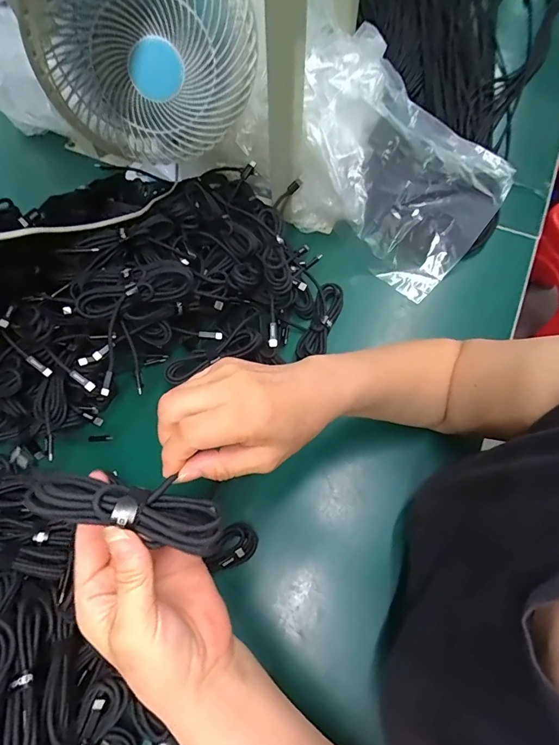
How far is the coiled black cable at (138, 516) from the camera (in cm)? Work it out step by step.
Opposite edges: (28, 490), (222, 534)
Physical size ≈ 11.6 cm
Size in the image = √((222 - 28)² + (534 - 490)²) = 199 px
Focal length ≈ 400 px
Depth = focal length × physical size / size in the image = 400 × 11.6 / 199 = 23.3 cm
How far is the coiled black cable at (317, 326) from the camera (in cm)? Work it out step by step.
Opposite edges: (335, 283), (308, 356)
Physical size ≈ 9.5 cm
Size in the image = √((335 - 308)² + (356 - 283)²) = 78 px
Depth = focal length × physical size / size in the image = 400 × 9.5 / 78 = 48.7 cm
